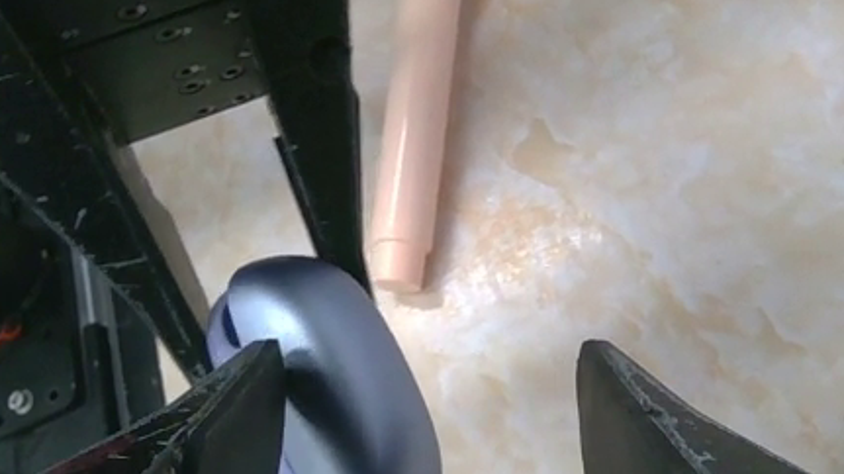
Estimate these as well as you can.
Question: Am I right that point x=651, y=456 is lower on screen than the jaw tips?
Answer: Yes.

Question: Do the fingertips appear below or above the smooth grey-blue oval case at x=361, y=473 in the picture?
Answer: Above.

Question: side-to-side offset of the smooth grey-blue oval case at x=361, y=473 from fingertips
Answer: Left: 1.3 centimeters.

